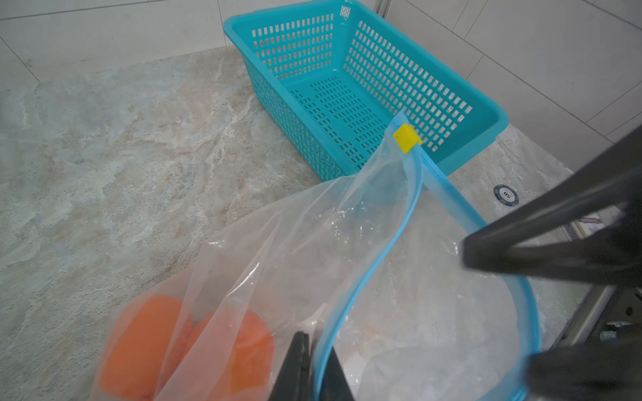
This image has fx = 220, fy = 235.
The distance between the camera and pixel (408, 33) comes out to six hundred thirteen millimetres.
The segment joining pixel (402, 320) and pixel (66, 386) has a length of three hundred thirty-three millimetres.
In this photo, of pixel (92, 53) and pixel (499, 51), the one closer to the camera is pixel (92, 53).
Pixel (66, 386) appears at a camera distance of one hundred ninety-nine millimetres.
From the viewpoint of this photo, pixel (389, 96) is four hundred ten millimetres away.
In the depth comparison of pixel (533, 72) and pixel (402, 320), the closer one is pixel (402, 320).
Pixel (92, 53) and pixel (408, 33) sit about seven hundred thirteen millimetres from each other.
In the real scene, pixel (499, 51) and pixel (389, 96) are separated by three hundred three millimetres, point to point.
